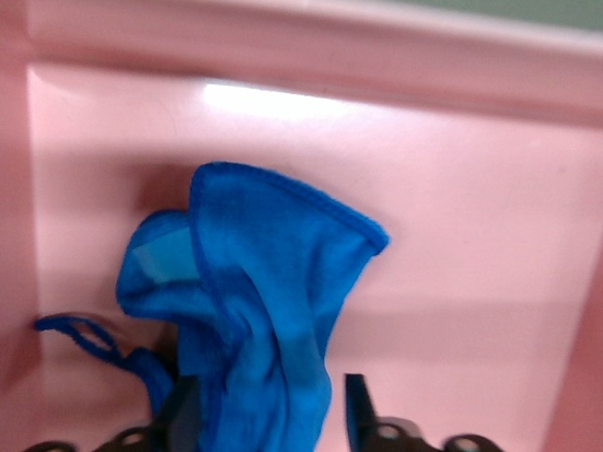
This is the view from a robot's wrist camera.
How far is the pink bin at x=472, y=251 to the spot at x=571, y=309? No need to be exact. It may not be in the frame, in which case answer 'null'.
Answer: Around 3 inches, point to point.
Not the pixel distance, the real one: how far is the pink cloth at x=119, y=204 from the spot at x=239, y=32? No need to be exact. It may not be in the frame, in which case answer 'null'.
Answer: null
